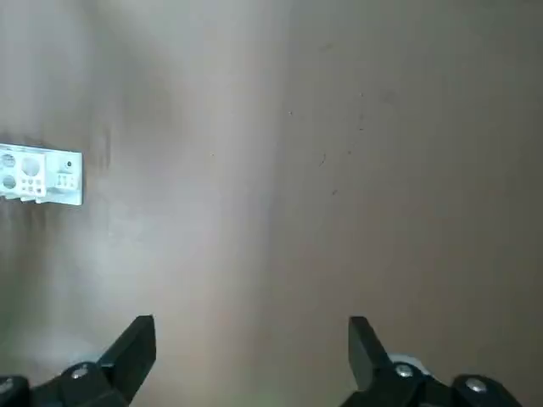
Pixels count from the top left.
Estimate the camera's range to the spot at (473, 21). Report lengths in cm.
51.1 centimetres

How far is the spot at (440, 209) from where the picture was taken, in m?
0.567 metres

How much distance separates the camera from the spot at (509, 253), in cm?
57.1 centimetres

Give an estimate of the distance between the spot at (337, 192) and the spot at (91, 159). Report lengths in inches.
17.9 inches

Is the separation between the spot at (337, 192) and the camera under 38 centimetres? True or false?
False

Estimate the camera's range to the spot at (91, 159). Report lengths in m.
0.605 metres

